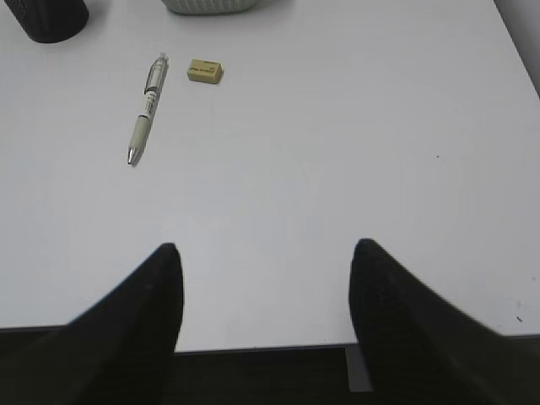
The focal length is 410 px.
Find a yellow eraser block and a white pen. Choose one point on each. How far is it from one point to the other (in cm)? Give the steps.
Yellow eraser block: at (203, 71), depth ≈ 43.1 cm
White pen: at (158, 71), depth ≈ 44.8 cm
Gap in the image plane ≈ 5.2 cm
Depth gap = 44.8 - 43.1 = 1.7 cm
Total distance = sqrt(gap in the image plane^2 + depth gap^2) = sqrt(5.2^2 + 1.7^2) = 5.5 cm
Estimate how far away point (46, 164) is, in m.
0.40
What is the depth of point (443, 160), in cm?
36.8
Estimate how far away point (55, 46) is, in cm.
48.1
